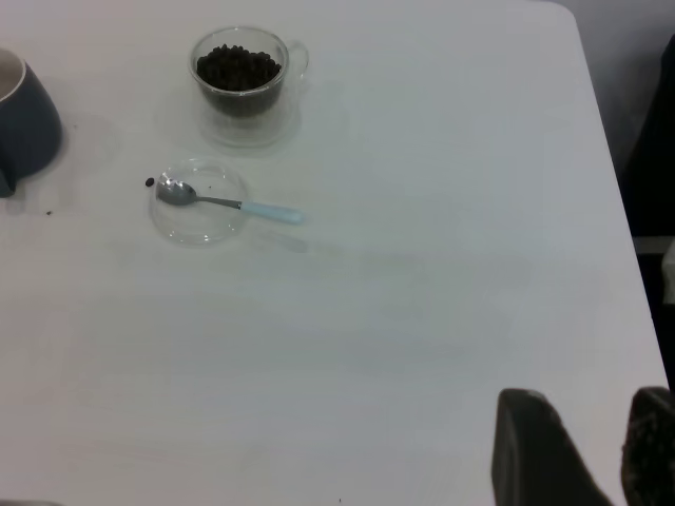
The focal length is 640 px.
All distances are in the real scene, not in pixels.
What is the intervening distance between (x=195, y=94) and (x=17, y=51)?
19.4 centimetres

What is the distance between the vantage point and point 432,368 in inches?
19.52

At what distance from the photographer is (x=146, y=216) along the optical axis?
0.56 metres

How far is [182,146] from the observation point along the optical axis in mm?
604

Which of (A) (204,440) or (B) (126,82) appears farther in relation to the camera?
(B) (126,82)

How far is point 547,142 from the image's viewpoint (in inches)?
24.59

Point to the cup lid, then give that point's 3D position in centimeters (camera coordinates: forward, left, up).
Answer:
(195, 225), at (55.7, 11.8, 2.9)

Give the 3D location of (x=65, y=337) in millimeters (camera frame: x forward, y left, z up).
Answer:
(498, 205, -61)

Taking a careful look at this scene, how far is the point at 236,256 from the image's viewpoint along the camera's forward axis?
1.779 feet

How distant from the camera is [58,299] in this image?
0.52 m

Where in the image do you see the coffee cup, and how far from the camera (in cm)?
(239, 80), 57.6 cm

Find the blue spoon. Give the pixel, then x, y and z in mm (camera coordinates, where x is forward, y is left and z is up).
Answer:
(227, 201), at (570, 93, 51)

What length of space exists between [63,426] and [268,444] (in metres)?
0.15

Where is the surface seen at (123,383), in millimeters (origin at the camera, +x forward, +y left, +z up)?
(480, 155, -93)

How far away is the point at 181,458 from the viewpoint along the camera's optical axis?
0.45 m

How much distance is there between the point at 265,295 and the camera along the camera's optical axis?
52.4 centimetres

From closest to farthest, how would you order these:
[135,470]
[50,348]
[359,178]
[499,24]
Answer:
1. [135,470]
2. [50,348]
3. [359,178]
4. [499,24]

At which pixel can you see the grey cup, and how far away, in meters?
(21, 120), 0.528 meters

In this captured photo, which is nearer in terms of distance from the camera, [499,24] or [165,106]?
[165,106]

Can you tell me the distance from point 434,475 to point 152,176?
35.1cm

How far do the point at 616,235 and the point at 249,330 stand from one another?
331 millimetres
